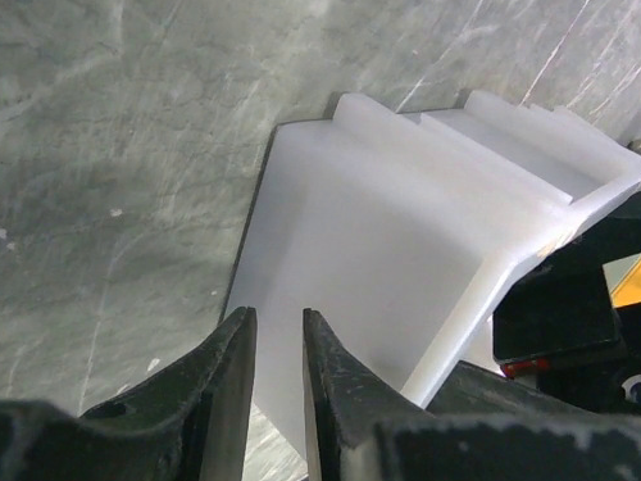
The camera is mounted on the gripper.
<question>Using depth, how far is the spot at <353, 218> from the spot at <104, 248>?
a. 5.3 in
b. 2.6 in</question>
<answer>b.</answer>
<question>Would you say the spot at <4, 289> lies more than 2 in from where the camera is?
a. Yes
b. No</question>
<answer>a.</answer>
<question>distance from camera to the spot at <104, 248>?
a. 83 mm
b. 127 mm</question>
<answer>b.</answer>
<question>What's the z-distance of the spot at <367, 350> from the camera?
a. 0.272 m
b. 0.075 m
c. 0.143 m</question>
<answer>c.</answer>
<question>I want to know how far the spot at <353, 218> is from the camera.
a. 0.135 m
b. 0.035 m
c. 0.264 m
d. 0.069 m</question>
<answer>a.</answer>
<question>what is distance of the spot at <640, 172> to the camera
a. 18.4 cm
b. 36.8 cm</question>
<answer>a.</answer>
